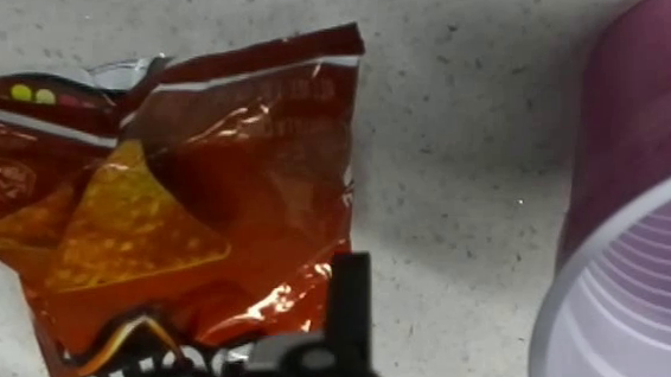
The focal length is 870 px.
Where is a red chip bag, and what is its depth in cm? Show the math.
Pixel: (183, 236)
Edges: (2, 262), (351, 210)
Size in pixels = sqrt((351 - 2)^2 + (262 - 210)^2) = 353 px
True size: about 9.3 cm
Distance from the camera = focal length * true size / size in pixels = 870 * 9.3 / 353 = 22.9 cm
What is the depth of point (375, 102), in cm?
26.0
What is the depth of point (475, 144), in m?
0.26
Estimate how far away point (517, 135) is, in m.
0.26
